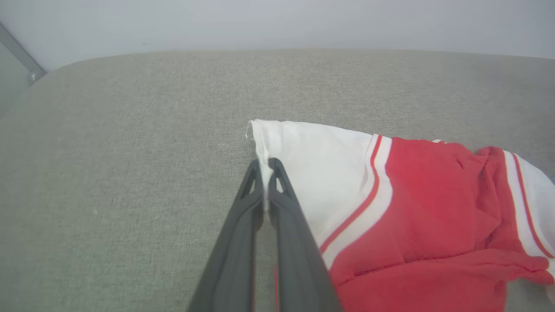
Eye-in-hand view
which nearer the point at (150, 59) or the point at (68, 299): The point at (68, 299).
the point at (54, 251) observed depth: 0.164m.
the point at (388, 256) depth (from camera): 0.161m.
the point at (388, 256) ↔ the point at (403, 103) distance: 0.192m.
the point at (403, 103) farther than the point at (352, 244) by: 0.102m.
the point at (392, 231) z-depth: 0.171m.
